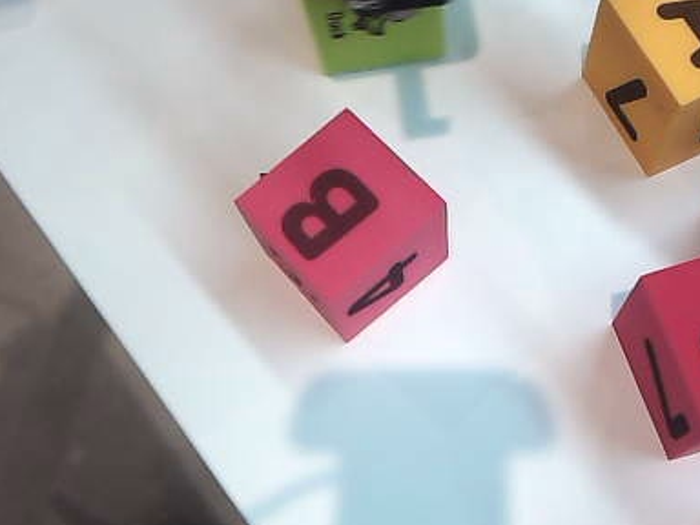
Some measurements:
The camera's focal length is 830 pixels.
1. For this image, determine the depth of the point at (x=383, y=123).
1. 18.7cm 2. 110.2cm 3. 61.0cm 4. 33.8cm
4. 33.8cm
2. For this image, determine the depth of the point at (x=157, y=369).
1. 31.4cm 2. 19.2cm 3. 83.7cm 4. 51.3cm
1. 31.4cm
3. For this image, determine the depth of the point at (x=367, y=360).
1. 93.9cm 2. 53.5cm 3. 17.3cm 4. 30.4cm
4. 30.4cm
